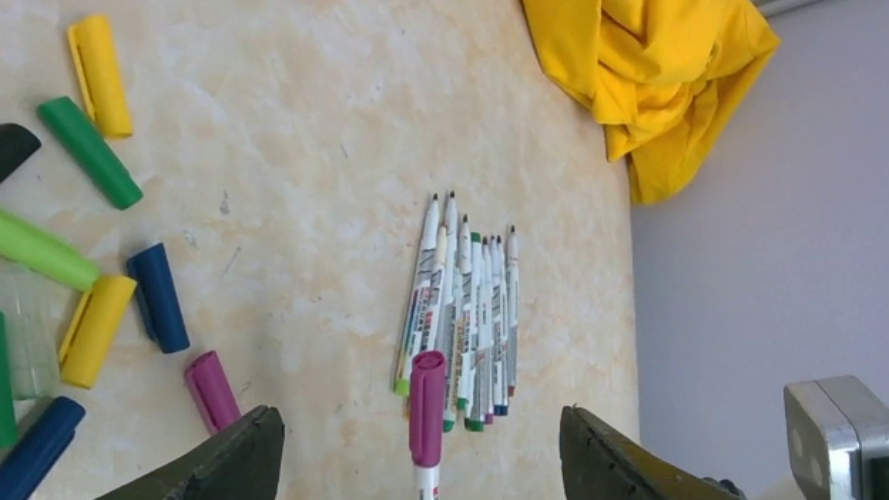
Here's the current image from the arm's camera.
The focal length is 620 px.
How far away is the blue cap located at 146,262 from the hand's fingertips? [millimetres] 139 mm.
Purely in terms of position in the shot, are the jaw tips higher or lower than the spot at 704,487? Higher.
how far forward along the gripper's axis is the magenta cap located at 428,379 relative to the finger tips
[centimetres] 4 cm.
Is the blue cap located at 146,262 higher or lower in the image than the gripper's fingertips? Higher.
